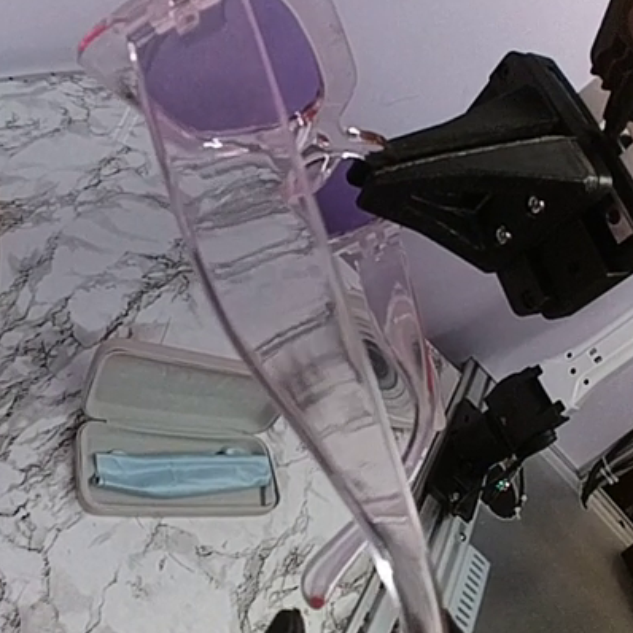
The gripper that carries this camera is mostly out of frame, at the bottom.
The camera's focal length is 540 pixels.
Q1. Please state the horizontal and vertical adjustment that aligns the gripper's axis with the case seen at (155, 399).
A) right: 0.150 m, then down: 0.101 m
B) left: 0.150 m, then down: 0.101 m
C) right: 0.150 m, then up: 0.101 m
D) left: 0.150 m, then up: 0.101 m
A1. B) left: 0.150 m, then down: 0.101 m

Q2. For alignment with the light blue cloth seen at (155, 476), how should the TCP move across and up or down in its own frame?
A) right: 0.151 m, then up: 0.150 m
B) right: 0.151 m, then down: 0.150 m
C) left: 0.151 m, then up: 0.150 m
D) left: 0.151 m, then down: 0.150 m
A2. D) left: 0.151 m, then down: 0.150 m

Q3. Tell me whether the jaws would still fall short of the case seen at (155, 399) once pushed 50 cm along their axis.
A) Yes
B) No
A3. B) No

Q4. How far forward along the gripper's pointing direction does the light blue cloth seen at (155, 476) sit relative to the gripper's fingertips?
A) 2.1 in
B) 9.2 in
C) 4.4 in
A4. B) 9.2 in

